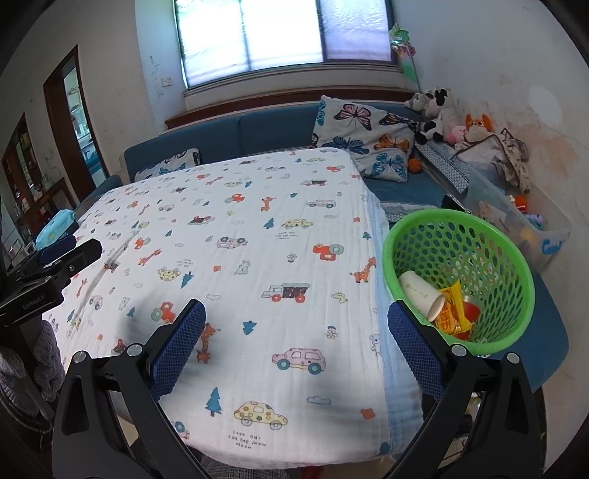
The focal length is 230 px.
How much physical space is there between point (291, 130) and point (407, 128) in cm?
69.6

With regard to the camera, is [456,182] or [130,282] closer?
[130,282]

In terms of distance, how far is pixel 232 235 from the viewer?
1.215 feet

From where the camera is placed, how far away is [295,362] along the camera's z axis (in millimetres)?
203

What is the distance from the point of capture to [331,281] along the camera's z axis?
27.8 centimetres

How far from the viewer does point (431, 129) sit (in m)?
1.009

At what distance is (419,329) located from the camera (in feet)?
0.257

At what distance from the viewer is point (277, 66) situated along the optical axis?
1.632m

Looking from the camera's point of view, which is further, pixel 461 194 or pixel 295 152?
pixel 461 194

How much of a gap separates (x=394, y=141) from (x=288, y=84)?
45.50 inches

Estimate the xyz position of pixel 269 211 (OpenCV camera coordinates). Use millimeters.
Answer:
(-50, -48, 415)

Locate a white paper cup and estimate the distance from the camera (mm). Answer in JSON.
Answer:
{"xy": [421, 295], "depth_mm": 316}

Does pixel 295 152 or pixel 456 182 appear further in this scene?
pixel 456 182

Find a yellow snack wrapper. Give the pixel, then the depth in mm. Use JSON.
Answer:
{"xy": [453, 313], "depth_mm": 299}

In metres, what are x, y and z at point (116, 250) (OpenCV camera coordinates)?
(-0.382, 0.028, 0.371)

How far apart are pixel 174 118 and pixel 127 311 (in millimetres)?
1815

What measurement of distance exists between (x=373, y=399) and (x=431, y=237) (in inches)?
12.47

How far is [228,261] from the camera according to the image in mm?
327

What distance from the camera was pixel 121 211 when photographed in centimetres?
54.1
